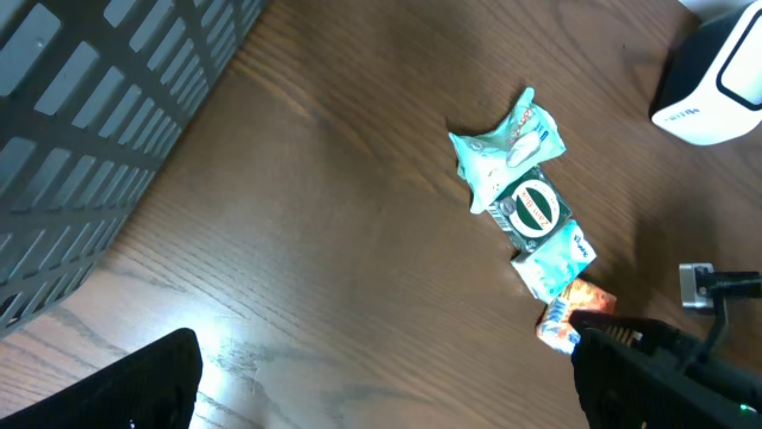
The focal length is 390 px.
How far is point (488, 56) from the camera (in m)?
0.39
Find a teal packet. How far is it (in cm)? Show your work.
Pixel: (498, 154)
Edge pixels: (460, 175), (554, 121)
Span in pixels = sqrt((554 - 460)^2 + (175 - 121)^2) = 108 px
Physical span ≈ 10.5 cm
Depth = focal length * physical span / span in pixels = 390 * 10.5 / 108 = 37.9 cm
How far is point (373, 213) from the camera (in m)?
0.36
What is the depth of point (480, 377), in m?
0.39
